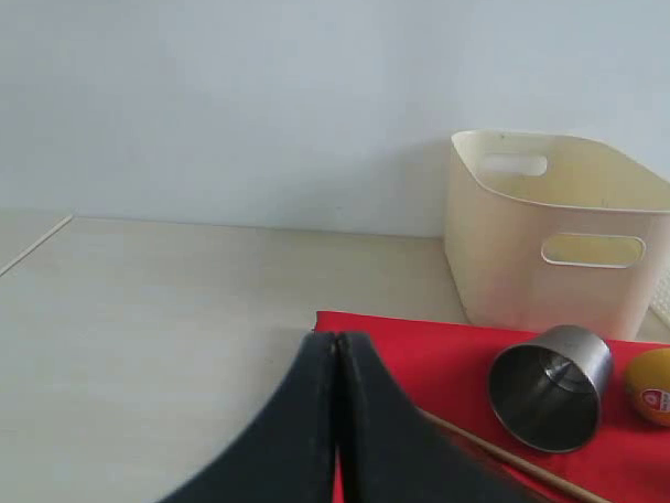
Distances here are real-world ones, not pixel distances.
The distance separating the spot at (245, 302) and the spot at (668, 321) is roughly 415mm.
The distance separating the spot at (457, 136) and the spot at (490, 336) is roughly 250mm.
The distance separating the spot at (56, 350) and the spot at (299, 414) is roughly 441mm.
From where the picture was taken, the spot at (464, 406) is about 402mm away.
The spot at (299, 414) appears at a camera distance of 83mm.
